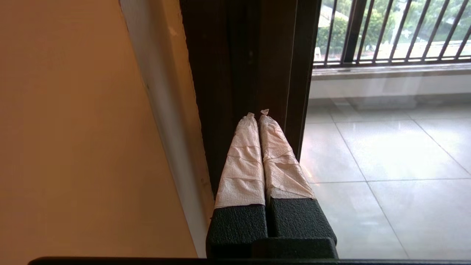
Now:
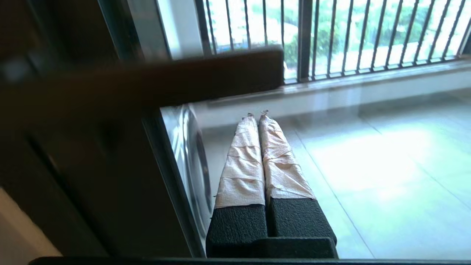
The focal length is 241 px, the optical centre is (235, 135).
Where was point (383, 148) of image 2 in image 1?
[422, 142]
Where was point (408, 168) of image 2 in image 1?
[448, 165]
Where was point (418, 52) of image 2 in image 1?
out of view
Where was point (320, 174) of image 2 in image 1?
[353, 159]
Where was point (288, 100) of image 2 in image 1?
[332, 82]
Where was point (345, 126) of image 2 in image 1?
[384, 116]
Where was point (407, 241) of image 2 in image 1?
[438, 233]
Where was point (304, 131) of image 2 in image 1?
[342, 115]
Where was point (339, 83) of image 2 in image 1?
[384, 70]
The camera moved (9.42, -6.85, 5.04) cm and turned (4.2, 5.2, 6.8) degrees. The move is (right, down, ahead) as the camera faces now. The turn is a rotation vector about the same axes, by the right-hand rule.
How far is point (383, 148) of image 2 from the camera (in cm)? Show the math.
In image 1: (422, 142)
Lens distortion: small
With the camera's turn undone = (422, 142) rotated by (-4.2, -5.2, -6.8) degrees = (390, 139)
Parallax in y = 139 - 148 = -9 px, too small to triangulate
Estimated depth ≈ 176.9 cm
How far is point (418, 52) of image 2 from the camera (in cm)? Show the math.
In image 1: out of view, so can't triangulate
Estimated depth ≈ 219.8 cm
